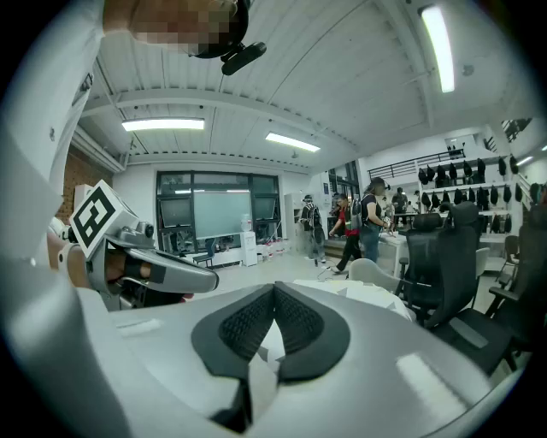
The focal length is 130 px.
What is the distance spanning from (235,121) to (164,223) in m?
2.911

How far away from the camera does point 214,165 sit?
3089 mm

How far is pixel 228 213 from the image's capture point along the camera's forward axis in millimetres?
3520

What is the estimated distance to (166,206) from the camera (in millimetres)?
2749

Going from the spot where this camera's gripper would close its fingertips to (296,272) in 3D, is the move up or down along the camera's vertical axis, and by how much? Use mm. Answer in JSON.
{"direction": "down", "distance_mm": 1044}

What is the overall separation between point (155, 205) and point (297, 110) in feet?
11.825

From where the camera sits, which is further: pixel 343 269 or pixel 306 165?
pixel 306 165

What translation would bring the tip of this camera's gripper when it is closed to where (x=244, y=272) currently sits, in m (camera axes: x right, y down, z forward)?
(-0.606, 1.111, 2.598)

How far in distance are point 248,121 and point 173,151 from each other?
1.944 m

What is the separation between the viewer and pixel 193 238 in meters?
3.007

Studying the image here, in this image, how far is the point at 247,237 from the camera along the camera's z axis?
308.3 cm

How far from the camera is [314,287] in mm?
713

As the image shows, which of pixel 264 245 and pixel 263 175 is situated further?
pixel 263 175

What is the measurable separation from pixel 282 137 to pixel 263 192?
222.7 centimetres

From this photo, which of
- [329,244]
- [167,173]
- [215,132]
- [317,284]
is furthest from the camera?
[329,244]

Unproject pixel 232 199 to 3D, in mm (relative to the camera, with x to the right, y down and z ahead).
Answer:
(-1164, -572, 3589)

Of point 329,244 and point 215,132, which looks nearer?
point 215,132

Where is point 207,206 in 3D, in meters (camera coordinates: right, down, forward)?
(-1.753, -0.352, 3.243)

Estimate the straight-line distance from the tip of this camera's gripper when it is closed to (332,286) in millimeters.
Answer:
766

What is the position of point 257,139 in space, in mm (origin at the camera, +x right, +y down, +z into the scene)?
(-328, -1750, 2562)

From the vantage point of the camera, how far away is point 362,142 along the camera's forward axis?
8.536ft

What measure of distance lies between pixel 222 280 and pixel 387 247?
3.617 m

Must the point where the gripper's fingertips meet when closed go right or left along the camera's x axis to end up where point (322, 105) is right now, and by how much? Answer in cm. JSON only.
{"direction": "right", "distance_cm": 81.3}

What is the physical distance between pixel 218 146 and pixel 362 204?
120.69 inches

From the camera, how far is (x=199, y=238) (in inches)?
122.01

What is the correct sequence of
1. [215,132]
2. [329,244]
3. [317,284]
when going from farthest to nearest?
1. [329,244]
2. [215,132]
3. [317,284]

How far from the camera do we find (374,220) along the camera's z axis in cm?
137.2
